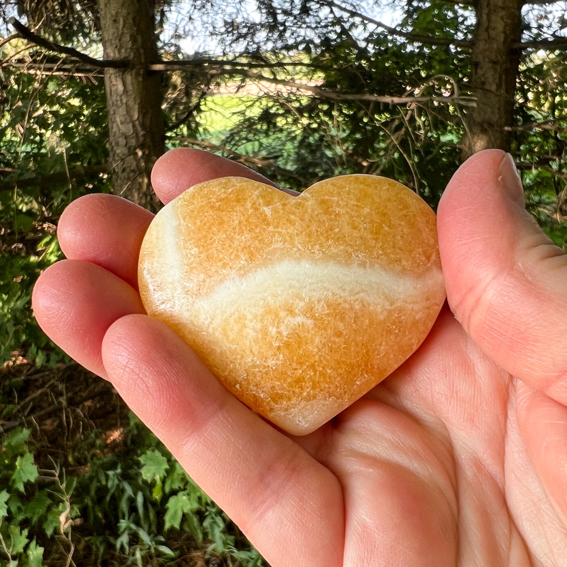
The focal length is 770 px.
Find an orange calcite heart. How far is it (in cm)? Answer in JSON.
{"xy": [295, 288], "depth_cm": 15.1}
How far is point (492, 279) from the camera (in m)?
0.145
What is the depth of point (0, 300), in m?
0.226
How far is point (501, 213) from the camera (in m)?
0.146
